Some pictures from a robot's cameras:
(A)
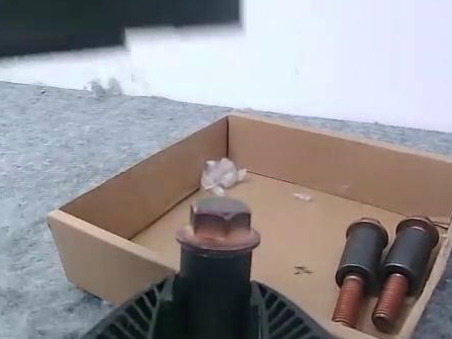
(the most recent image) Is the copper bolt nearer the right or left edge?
right
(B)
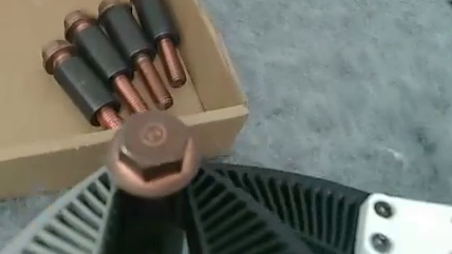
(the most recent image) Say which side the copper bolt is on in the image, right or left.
left
